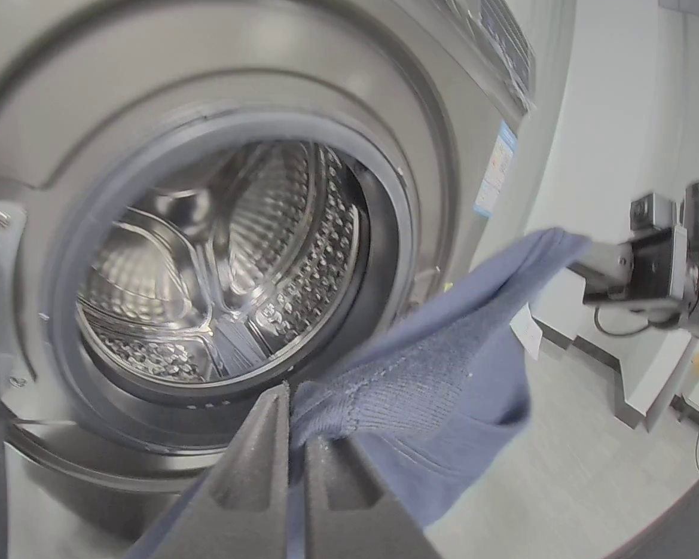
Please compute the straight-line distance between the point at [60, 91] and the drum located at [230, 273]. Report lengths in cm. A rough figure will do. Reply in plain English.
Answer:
distance from the point at [60, 91] to the drum located at [230, 273] is roughly 45 centimeters
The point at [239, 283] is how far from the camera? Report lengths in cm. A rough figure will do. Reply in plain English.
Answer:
The estimated depth of the point at [239, 283] from the camera is 54 centimeters.
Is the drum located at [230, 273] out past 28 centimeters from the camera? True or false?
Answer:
true
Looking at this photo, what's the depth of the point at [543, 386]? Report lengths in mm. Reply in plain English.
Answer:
The z-distance from the camera to the point at [543, 386] is 1470 millimeters.
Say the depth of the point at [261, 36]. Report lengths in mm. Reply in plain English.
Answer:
The estimated depth of the point at [261, 36] from the camera is 134 millimeters.
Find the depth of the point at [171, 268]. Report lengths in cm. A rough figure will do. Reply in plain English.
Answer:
The camera sees the point at [171, 268] at a depth of 45 centimeters.
